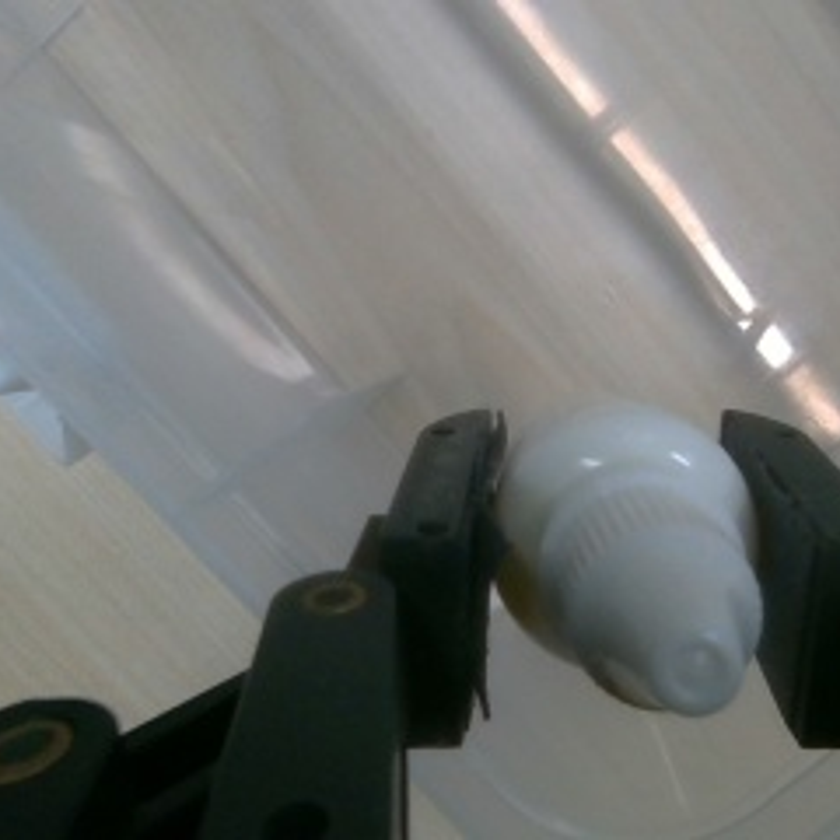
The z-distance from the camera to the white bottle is seven centimetres.
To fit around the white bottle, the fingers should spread three centimetres.
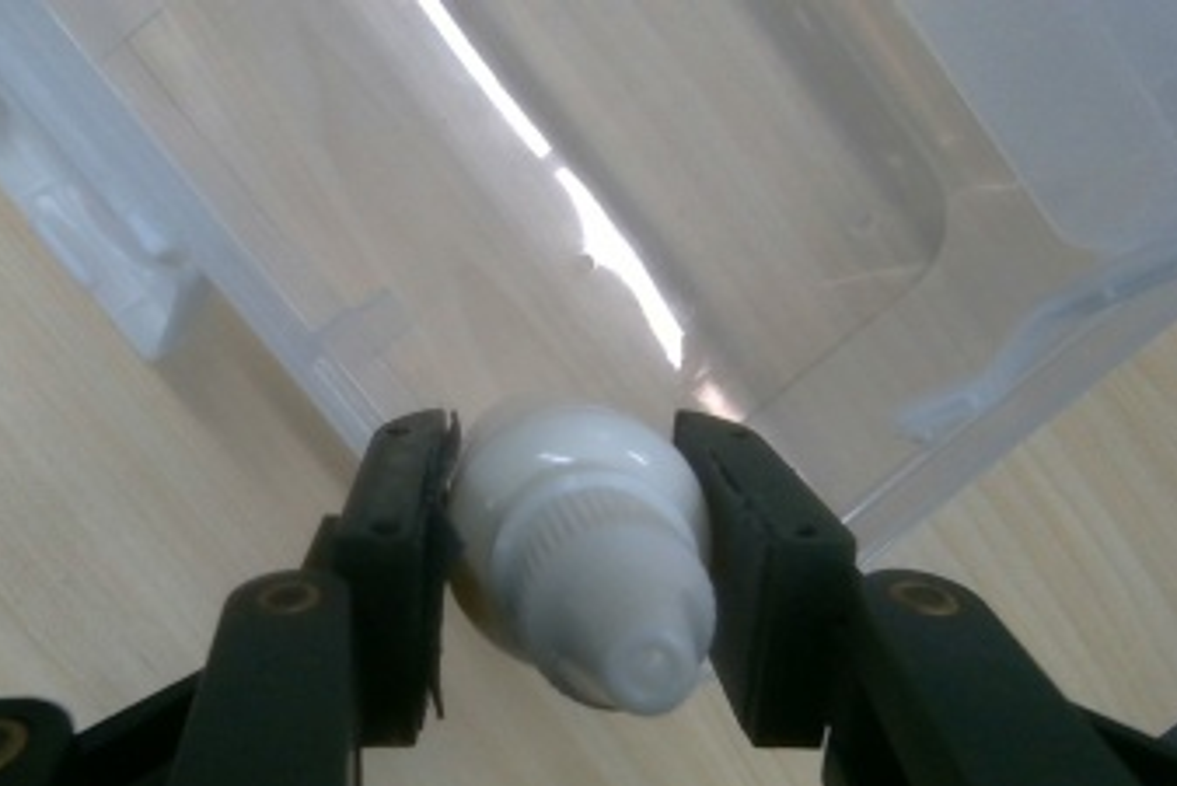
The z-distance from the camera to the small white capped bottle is seven centimetres.
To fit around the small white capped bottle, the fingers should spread three centimetres.
